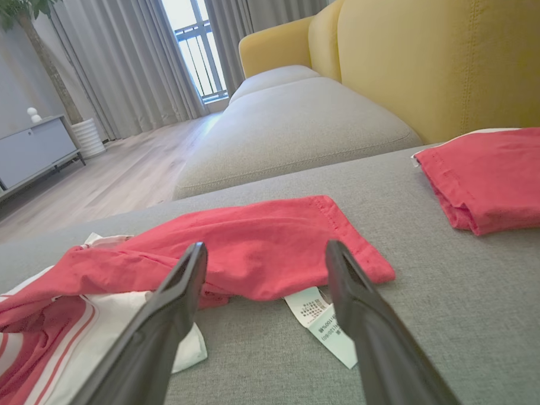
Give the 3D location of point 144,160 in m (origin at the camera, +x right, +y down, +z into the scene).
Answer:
(-1.048, -0.351, 2.432)

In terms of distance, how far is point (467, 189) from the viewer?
25.4 centimetres

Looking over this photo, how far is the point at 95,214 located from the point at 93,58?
2.753m

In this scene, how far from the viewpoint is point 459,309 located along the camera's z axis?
0.585ft

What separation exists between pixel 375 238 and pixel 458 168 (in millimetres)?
106

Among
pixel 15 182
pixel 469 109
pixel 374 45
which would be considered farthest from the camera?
pixel 15 182

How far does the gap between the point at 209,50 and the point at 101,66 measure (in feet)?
4.212

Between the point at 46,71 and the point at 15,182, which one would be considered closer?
the point at 15,182

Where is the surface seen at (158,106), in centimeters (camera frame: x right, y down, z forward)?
(-138.7, -118.3, 367.8)

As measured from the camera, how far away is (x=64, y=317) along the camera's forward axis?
23.2cm

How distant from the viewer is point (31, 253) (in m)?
0.396

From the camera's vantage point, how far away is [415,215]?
0.268 metres

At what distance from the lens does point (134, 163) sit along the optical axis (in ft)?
7.880

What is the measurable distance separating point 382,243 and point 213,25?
12.095ft

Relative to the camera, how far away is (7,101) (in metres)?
2.521

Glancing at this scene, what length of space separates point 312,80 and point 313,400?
1389 millimetres

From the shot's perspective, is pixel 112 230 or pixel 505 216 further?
pixel 112 230

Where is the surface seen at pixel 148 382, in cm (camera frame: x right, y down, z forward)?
(-2.6, 3.9, 5.9)

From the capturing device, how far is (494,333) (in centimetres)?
16.2

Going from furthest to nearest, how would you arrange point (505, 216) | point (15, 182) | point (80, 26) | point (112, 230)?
point (80, 26), point (15, 182), point (112, 230), point (505, 216)

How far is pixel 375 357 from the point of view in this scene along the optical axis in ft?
0.212

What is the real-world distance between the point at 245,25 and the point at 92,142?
2.061m

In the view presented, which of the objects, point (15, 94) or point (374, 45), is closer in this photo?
point (374, 45)
